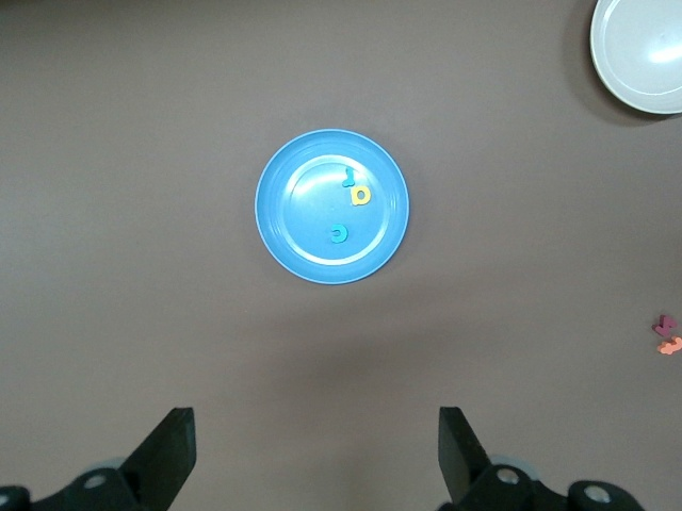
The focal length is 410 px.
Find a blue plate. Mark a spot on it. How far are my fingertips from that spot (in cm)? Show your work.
Where the fingertips would meet: pixel (318, 416), depth ≈ 16.4 cm
Blue plate: pixel (333, 201), depth ≈ 54.6 cm
Ahead = object depth - fingertip depth = 54.6 - 16.4 = 38.2 cm
Right of the fingertips ≈ -0.5 cm
Down from the fingertips ≈ -14.0 cm
Distance = sqrt(ahead^2 + right^2 + down^2) = sqrt(38.2^2 + (-0.5)^2 + (-14.0)^2) = 40.7 cm
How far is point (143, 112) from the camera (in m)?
0.542
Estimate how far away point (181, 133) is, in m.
0.544
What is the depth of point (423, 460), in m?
0.593
